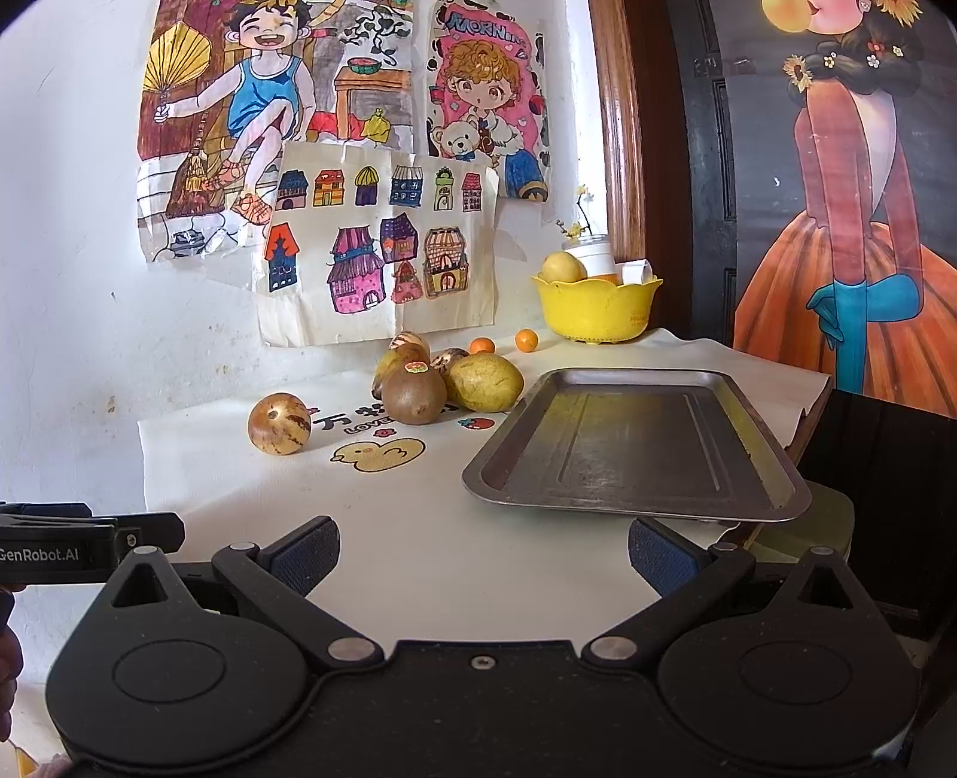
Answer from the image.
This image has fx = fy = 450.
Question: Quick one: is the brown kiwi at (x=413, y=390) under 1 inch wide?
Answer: Nope

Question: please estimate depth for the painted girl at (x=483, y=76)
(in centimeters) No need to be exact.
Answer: Approx. 58 centimeters

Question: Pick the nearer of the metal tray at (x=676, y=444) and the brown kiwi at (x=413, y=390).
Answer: The metal tray

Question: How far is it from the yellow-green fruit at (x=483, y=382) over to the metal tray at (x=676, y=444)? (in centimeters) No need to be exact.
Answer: Approx. 17 centimeters

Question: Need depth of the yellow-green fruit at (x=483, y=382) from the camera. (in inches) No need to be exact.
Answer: Approx. 15 inches

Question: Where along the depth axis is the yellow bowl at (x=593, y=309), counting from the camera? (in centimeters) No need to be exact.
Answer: Approx. 62 centimeters

